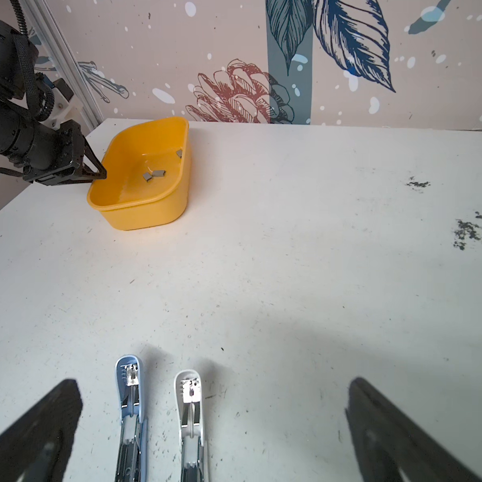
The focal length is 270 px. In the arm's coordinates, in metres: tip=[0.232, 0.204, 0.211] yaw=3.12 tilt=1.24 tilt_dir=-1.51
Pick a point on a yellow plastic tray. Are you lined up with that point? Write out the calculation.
Yellow plastic tray: pixel (135, 203)
Going straight down, the gripper lands at: (265, 464)
Gap right in the picture ~ -0.145 m
Gap up in the picture ~ 0.288 m
Picture right, in the arm's axes = (cos(yaw), sin(yaw)) = (cos(3.12), sin(3.12)) = (-1.000, 0.022)
Picture up, in the arm's axes = (-sin(yaw), cos(yaw)) = (-0.022, -1.000)
Move = gap right * picture right + gap up * picture up = -0.145 * (-1.000, 0.022) + 0.288 * (-0.022, -1.000) = (0.139, -0.291) m
New position = tip + move = (0.232, 0.204) + (0.139, -0.291) = (0.371, -0.087) m
Distance to move = sqrt(0.139**2 + (-0.291)**2) = 0.322 m
Lined up (within 0.02 m)? 0.322 >= 0.02, so no
